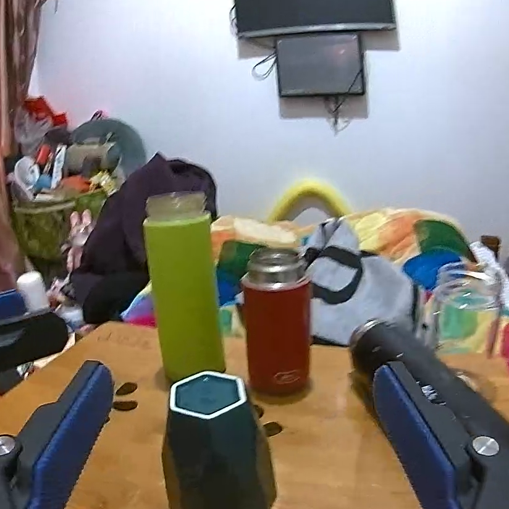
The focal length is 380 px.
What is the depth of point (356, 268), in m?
0.66
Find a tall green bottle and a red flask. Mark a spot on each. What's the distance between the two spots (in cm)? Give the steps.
Tall green bottle: pixel (178, 224), depth ≈ 32.0 cm
Red flask: pixel (273, 285), depth ≈ 31.3 cm
Gap across the image ≈ 9.5 cm
Depth gap = 32.0 - 31.3 = 0.7 cm
Total distance = √(gap across the image² + depth gap²) = √(9.5² + 0.7²) = 9.5 cm
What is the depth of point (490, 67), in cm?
131.4
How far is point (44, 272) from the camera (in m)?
1.96
